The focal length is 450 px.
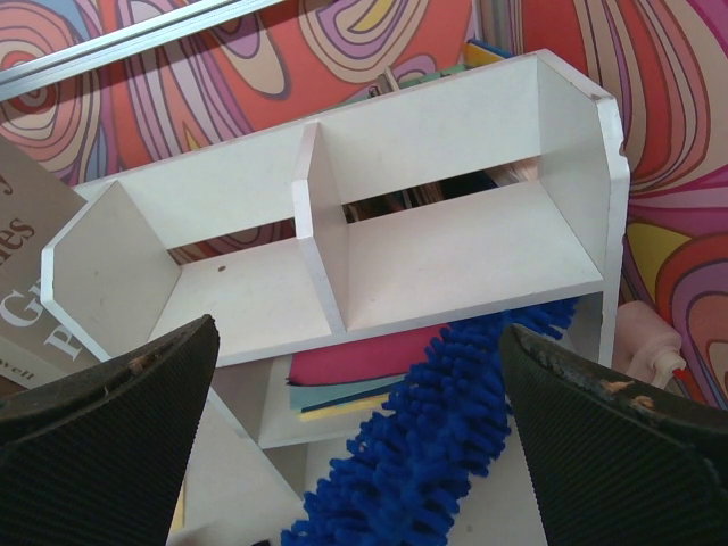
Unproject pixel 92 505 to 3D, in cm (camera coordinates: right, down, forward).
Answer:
(-5.0, 4.2, 8.2)

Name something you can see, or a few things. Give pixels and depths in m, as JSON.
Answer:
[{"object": "bookshelf", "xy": [455, 262], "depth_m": 0.362}]

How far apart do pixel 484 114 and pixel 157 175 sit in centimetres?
28.7

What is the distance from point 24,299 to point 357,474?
0.896 feet

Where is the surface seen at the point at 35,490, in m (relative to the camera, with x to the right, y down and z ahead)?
(-0.050, 0.032, 0.068)

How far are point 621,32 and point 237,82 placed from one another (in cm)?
48.4

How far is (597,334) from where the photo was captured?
1.152 ft

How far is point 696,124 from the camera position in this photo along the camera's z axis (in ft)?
1.172

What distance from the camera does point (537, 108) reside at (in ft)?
1.198

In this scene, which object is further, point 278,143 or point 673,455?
point 278,143

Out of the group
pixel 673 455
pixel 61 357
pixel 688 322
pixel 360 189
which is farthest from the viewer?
pixel 688 322

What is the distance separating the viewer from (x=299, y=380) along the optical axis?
0.455 meters

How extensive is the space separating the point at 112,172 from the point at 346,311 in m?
0.540

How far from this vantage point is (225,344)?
36.4 cm

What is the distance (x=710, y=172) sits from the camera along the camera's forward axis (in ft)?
1.180

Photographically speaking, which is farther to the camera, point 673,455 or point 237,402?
point 237,402

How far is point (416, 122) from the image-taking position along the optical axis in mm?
371

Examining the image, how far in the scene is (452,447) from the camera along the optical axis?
0.261 m
